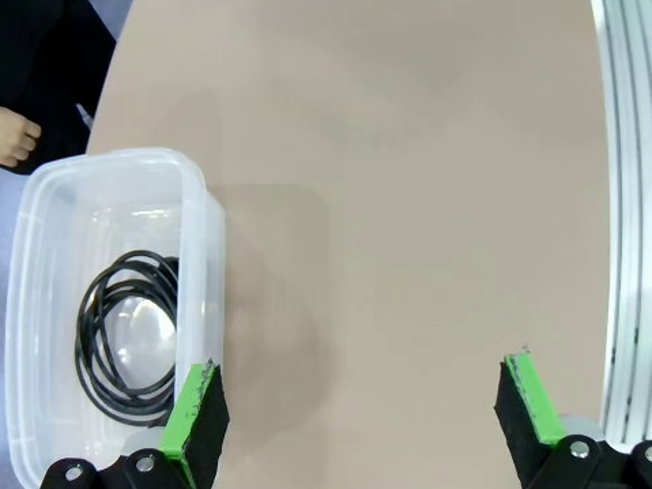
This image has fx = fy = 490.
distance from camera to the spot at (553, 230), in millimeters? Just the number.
430
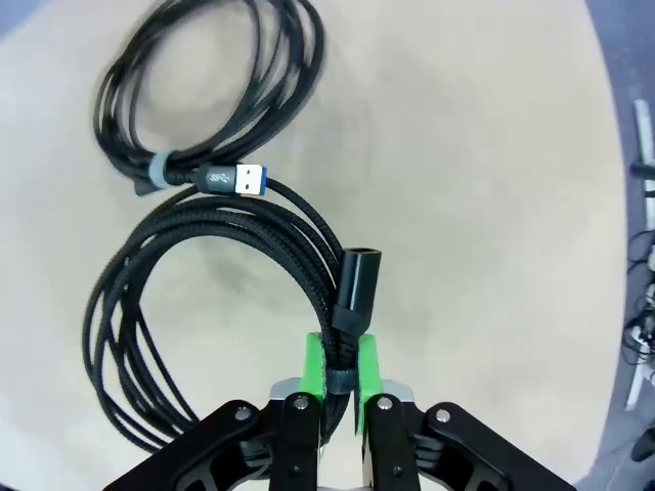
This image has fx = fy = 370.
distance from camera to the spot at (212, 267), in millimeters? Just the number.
255
